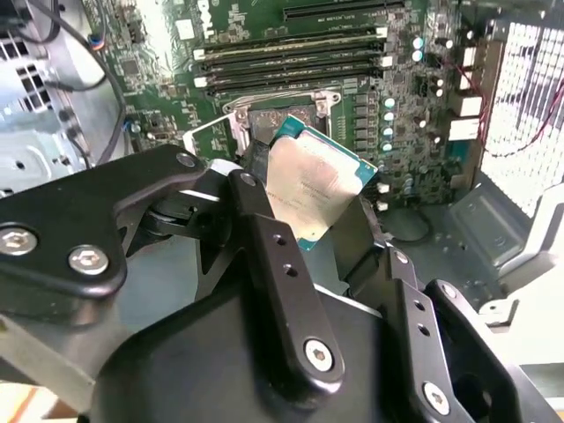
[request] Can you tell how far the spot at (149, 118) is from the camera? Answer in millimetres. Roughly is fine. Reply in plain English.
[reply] Somewhere near 314 mm.
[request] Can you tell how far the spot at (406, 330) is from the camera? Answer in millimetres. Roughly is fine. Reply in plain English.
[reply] Somewhere near 81 mm.
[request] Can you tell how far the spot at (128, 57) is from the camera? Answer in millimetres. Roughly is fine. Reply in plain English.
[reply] Somewhere near 287 mm.
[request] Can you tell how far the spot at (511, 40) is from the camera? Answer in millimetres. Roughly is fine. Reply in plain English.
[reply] Somewhere near 235 mm.
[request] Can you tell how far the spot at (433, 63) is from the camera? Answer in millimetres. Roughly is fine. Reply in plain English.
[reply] Somewhere near 280 mm.
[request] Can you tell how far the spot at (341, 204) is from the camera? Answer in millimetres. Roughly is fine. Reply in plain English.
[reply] Somewhere near 153 mm.
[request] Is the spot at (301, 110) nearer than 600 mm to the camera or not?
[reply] Yes.
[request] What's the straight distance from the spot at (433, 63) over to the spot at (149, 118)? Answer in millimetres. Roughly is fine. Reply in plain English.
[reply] Approximately 246 mm.
